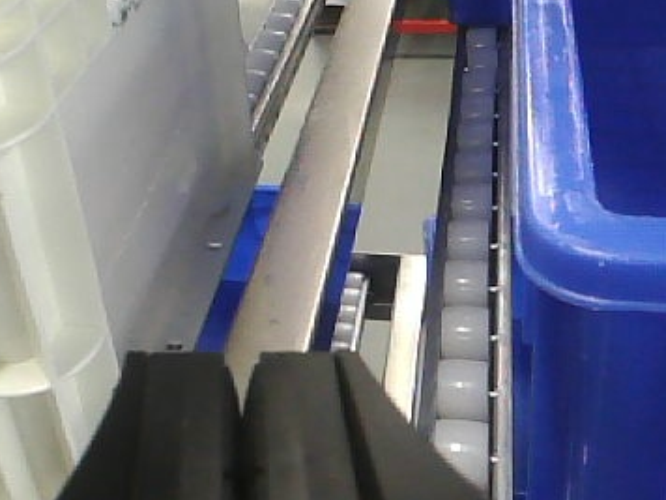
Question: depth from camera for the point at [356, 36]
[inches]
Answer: 25.7 in

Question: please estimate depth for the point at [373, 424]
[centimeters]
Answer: 9.9 cm

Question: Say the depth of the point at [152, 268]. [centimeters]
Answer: 41.9 cm

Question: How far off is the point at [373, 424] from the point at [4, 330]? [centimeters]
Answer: 23.3 cm

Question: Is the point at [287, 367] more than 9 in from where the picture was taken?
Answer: no

